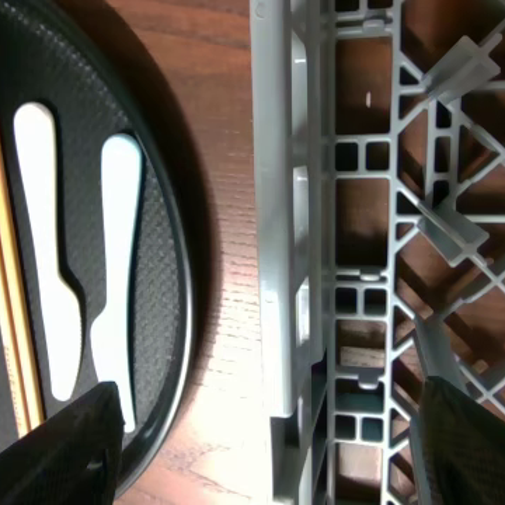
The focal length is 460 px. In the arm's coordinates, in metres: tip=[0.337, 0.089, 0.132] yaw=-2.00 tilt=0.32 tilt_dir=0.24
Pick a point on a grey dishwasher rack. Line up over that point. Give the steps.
Grey dishwasher rack: pixel (285, 211)
Going straight down, the gripper lands at: (294, 344)
Gap right in the image ≈ -0.003 m
Gap up in the image ≈ 0.039 m
Image right, in the arm's axes = (cos(yaw), sin(yaw)) = (cos(-2.00), sin(-2.00)) = (-0.416, -0.909)
Image up, in the arm's axes = (-sin(yaw), cos(yaw)) = (0.909, -0.416)
Move = gap right × image right + gap up × image up = -0.003 × (-0.416, -0.909) + 0.039 × (0.909, -0.416) = (0.037, -0.013) m
Target = tip + move = (0.337, 0.089) + (0.037, -0.013) = (0.374, 0.076) m
Distance to move = √(0.037² + (-0.013)²) = 0.039 m
Lined up before the move (within 0.02 m)? 0.039 ≥ 0.02, so no
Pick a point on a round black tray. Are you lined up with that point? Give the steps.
Round black tray: pixel (173, 281)
Going straight down, the gripper lands at: (294, 344)
Gap right in the image ≈ -0.080 m
Gap up in the image ≈ -0.009 m, ignoring height (the point only appears above the landing spot because of the viewpoint)
Image right, in the arm's axes = (cos(yaw), sin(yaw)) = (cos(-2.00), sin(-2.00)) = (-0.416, -0.909)
Image up, in the arm's axes = (-sin(yaw), cos(yaw)) = (0.909, -0.416)
Move = gap right × image right + gap up × image up = -0.080 × (-0.416, -0.909) + (-0.009) × (0.909, -0.416) = (0.025, 0.076) m
Target = tip + move = (0.337, 0.089) + (0.025, 0.076) = (0.362, 0.165) m
Distance to move = √(0.025² + 0.076²) = 0.080 m
Lined up (within 0.02 m)? 0.080 ≥ 0.02, so no
